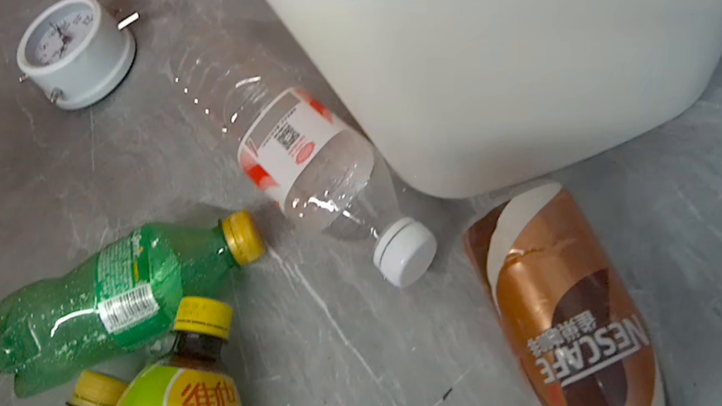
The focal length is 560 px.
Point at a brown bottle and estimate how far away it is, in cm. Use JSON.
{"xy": [575, 329], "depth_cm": 22.8}
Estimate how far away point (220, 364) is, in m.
0.298
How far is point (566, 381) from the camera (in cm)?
22.6
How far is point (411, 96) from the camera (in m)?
0.224
